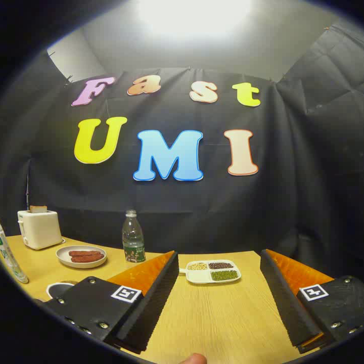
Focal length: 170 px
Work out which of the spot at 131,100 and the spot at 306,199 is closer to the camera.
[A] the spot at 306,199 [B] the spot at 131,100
A

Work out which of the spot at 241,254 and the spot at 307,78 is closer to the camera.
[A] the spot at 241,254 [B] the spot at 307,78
A

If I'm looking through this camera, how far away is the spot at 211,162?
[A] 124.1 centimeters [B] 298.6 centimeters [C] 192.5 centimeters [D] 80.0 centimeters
D

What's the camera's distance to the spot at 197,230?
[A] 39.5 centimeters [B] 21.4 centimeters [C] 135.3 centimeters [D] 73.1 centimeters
D

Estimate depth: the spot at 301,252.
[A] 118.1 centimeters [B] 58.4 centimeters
B

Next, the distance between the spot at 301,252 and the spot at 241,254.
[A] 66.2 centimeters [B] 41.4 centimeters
B

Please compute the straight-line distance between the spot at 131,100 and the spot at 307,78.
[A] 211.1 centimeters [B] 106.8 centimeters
B

